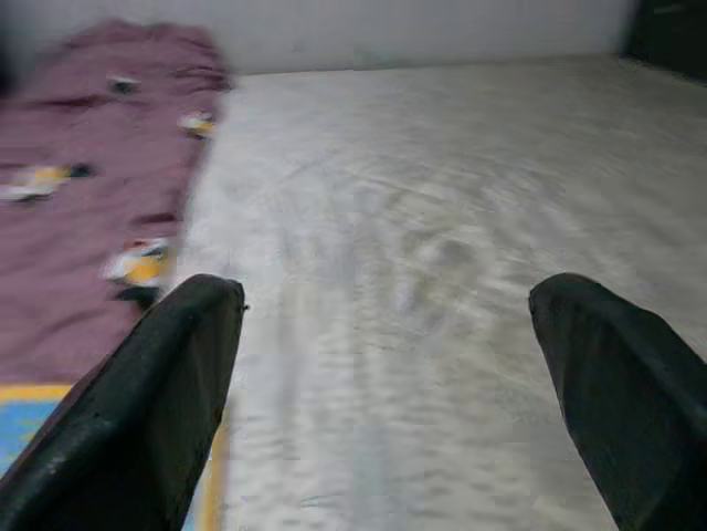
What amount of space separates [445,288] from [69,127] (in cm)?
80.1

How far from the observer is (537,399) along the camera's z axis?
39.4 centimetres

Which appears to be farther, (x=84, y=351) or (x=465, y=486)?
(x=84, y=351)

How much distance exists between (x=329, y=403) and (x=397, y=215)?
0.332m

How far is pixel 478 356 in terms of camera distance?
1.423 feet

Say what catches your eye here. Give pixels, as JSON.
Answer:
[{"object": "book", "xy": [22, 443]}]

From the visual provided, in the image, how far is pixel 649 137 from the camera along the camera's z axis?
89.8cm

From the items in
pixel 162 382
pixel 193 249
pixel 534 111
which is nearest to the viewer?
pixel 162 382

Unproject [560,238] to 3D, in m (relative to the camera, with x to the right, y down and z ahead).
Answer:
(0.275, -0.030, 0.602)

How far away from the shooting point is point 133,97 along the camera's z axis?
0.977m

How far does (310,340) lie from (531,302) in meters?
0.360

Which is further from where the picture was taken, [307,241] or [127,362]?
[307,241]

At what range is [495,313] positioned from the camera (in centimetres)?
48.4

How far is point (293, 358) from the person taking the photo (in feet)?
1.419

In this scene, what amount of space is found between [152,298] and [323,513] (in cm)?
29.3

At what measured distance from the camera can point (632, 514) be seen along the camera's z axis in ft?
0.235

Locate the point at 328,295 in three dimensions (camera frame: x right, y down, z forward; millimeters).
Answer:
(-30, 39, 507)

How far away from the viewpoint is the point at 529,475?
33.9cm
